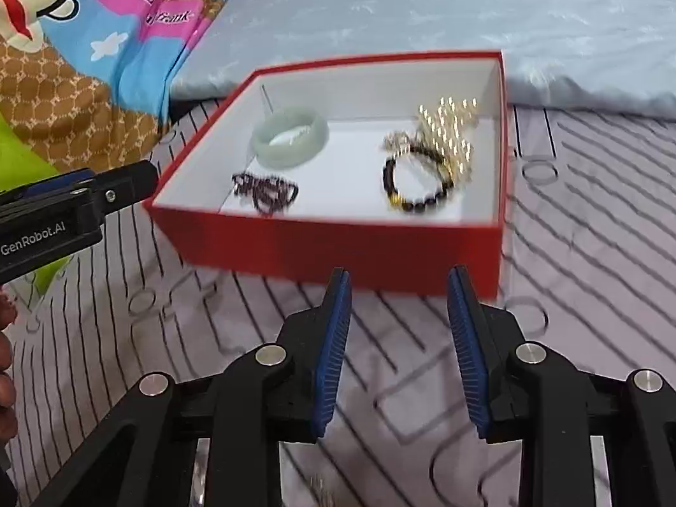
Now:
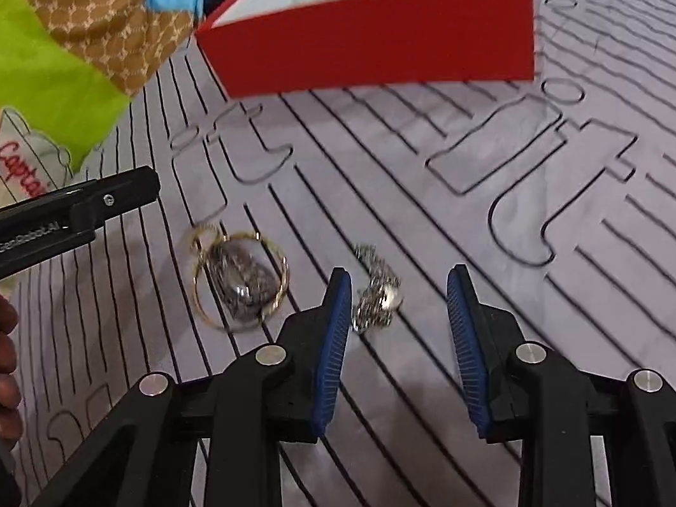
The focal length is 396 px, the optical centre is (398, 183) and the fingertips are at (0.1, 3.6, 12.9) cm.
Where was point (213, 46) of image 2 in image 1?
[162, 221]
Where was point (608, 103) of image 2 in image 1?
[573, 335]
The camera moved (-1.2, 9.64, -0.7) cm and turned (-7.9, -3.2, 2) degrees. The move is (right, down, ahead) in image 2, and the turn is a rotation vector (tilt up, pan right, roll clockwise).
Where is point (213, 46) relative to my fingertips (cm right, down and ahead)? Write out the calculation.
Same point in image 1: (162, 221)
Lens distortion: too large to triangulate
Depth ~ 24.8 cm
Right of the camera ~ -13.2 cm
Down from the camera ~ -9.8 cm
Offset = (right, down, depth) - fingertips = (-13.2, -9.8, 24.8) - (0.1, 3.6, 12.9) = (-13.3, -13.4, 11.9) cm
Would the fingertips close on that exact spot? no
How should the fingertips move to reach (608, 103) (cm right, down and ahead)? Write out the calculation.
Same point in image 1: (573, 335)
Lens distortion: too large to triangulate
Depth ~ 19.8 cm
Right of the camera ~ 11.8 cm
Down from the camera ~ -4.5 cm
Offset = (right, down, depth) - fingertips = (11.8, -4.5, 19.8) - (0.1, 3.6, 12.9) = (11.7, -8.1, 6.9) cm
Would the fingertips close on that exact spot? no
